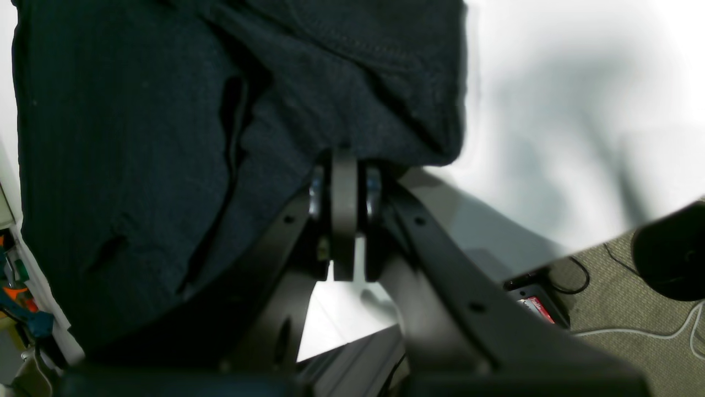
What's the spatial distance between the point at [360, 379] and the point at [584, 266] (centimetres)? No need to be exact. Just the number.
64

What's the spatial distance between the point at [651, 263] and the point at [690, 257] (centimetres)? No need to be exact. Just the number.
6

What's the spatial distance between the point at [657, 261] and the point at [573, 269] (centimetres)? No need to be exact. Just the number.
15

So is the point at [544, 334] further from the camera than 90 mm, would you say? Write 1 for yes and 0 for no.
0

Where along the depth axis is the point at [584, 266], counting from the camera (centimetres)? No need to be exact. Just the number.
68

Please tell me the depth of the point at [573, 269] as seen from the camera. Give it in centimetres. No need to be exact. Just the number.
69

